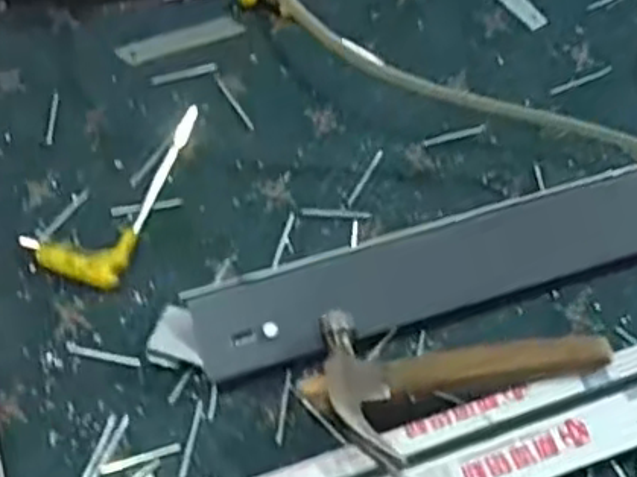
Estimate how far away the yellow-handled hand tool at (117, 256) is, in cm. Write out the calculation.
Opposite edges: (19, 245), (198, 107)
Actual span across the view ≈ 16.4 cm
Span in pixels = sqrt((198 - 19)^2 + (245 - 107)^2) = 226 px
Focal length ≈ 880 px
Depth = focal length * actual span / span in pixels = 880 * 16.4 / 226 = 63.9 cm
